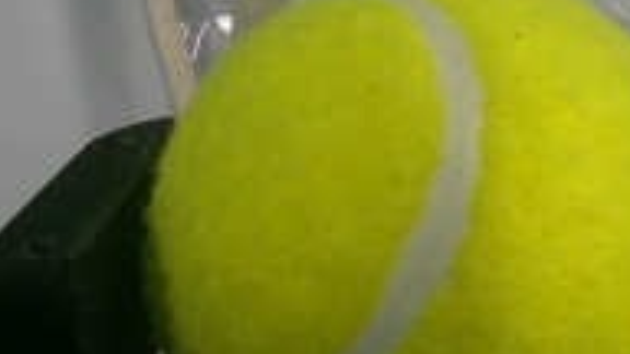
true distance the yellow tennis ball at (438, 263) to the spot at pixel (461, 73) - 0.7 inches
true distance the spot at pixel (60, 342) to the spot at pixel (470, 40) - 2.0 inches
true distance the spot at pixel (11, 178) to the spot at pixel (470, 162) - 10.0 inches
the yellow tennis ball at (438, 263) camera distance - 2.4 inches
